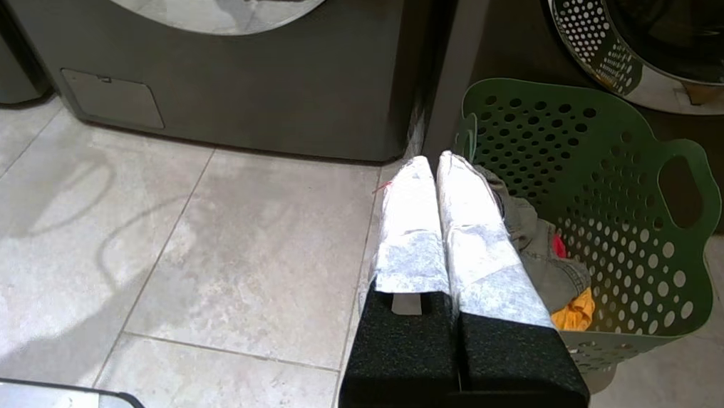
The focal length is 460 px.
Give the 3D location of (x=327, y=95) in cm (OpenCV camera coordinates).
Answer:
(-6.0, -19.5, 82.3)

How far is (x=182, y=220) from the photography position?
0.87 metres

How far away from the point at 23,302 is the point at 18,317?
2.6 cm

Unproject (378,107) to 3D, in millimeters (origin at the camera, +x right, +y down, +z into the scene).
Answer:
(31, -177, 835)

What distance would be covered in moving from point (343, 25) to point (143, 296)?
544 mm

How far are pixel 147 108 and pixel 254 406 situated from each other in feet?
1.91

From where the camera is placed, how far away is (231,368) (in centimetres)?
72.3

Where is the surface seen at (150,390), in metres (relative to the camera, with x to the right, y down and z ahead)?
(-0.307, 0.271, 0.699)

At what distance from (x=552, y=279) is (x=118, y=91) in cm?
83.8

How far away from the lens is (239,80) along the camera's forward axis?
2.681ft

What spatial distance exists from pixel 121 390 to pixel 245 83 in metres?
0.52

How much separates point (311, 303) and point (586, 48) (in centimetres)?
58.3

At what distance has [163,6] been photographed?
715 millimetres

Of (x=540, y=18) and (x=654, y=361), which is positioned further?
(x=654, y=361)

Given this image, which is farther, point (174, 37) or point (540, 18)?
point (174, 37)

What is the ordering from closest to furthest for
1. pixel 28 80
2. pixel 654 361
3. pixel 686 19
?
pixel 686 19 < pixel 654 361 < pixel 28 80

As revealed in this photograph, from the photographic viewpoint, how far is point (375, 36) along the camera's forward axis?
716mm

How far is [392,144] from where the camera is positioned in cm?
92.2

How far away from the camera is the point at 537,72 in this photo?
681 millimetres

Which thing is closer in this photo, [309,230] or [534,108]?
[534,108]

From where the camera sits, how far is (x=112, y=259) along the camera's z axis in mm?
818

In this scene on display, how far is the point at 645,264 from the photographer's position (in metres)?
0.59

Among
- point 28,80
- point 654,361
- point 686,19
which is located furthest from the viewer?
point 28,80
